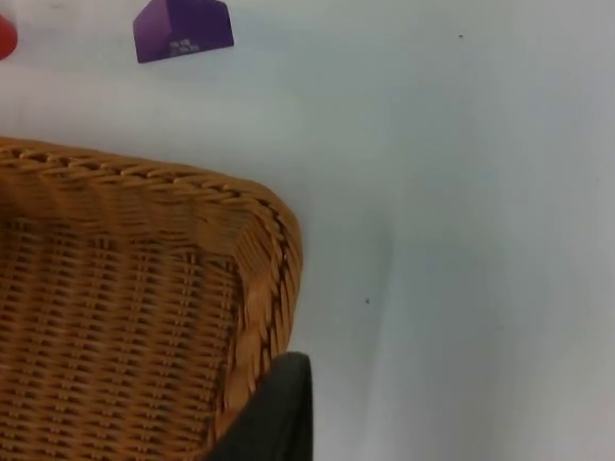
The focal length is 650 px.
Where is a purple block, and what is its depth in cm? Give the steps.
Location: (181, 23)
Endpoints: (133, 29), (227, 11)
Size in pixels = √((227 - 133)² + (29 - 11)²) = 96 px
True size ≈ 5.8 cm
Distance from the camera = focal length · true size / size in pixels = 650 · 5.8 / 96 = 39.3 cm
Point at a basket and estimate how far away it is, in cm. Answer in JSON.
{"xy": [150, 275], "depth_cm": 36.4}
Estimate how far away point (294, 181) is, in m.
0.375
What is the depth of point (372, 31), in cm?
39.5
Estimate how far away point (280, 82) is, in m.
0.390
